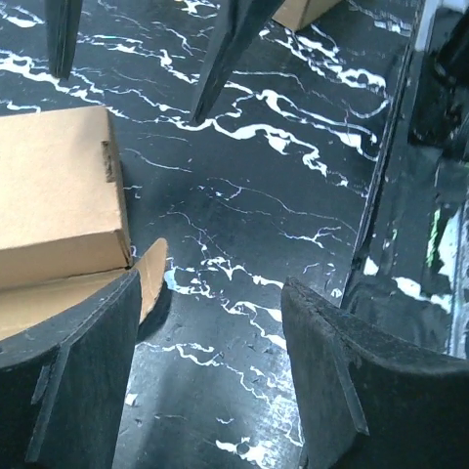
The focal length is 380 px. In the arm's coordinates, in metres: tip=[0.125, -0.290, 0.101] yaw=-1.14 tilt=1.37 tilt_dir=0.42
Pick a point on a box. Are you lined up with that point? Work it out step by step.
Box: pixel (18, 219)
Spot straight below the gripper: (199, 341)
Gap right in the image ≈ -0.098 m
Gap up in the image ≈ 0.047 m
Image right, in the arm's axes = (cos(yaw), sin(yaw)) = (cos(-1.14), sin(-1.14)) = (0.418, -0.909)
Image up, in the arm's axes = (-sin(yaw), cos(yaw)) = (0.909, 0.418)
Move = gap right * image right + gap up * image up = -0.098 * (0.418, -0.909) + 0.047 * (0.909, 0.418) = (0.002, 0.109) m
Target = tip + move = (0.125, -0.290) + (0.002, 0.109) = (0.127, -0.181) m
Length of the move = sqrt(0.002^2 + 0.109^2) = 0.109 m
Lined up (within 0.02 m)? 0.109 >= 0.02, so no
